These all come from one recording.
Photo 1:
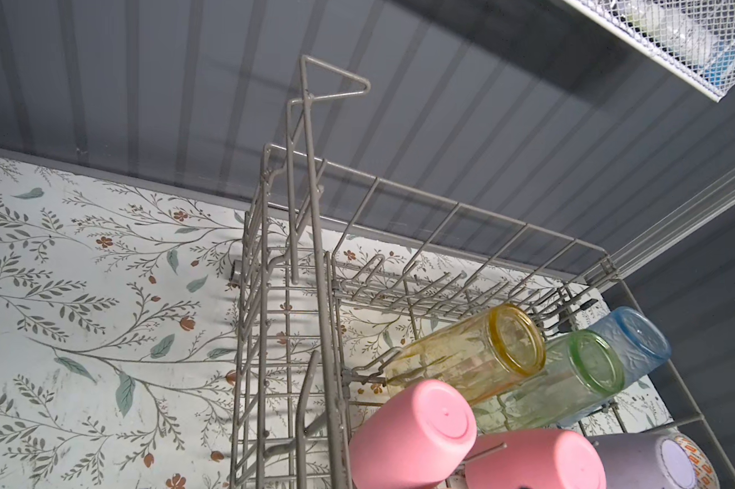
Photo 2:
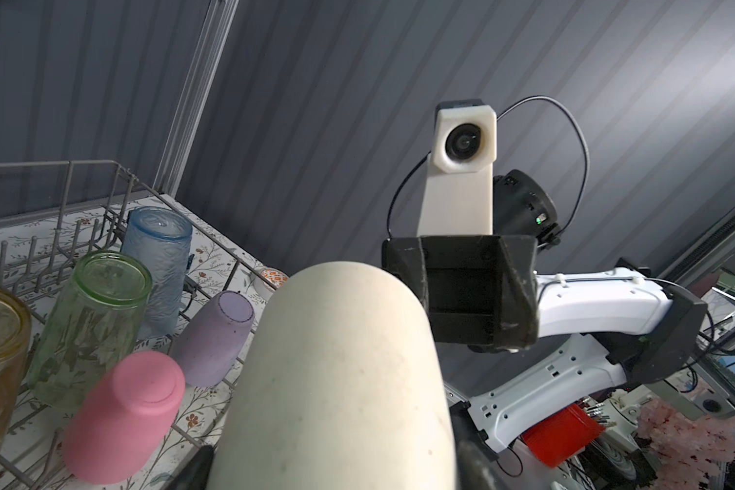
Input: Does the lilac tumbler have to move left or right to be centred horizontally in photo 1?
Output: left
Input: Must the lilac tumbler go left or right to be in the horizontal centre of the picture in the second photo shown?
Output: right
